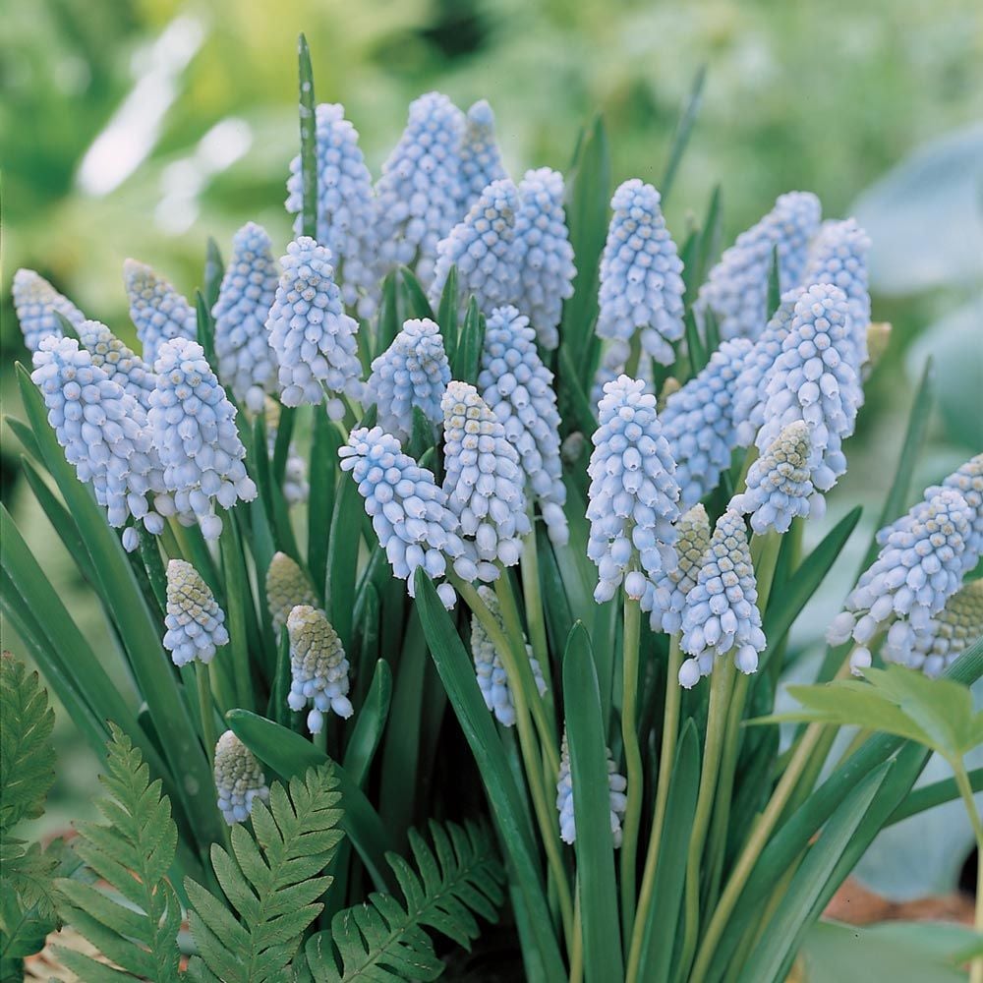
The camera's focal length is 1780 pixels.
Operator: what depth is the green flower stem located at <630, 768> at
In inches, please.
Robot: 14.6 in
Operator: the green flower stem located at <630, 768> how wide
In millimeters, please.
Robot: 3 mm
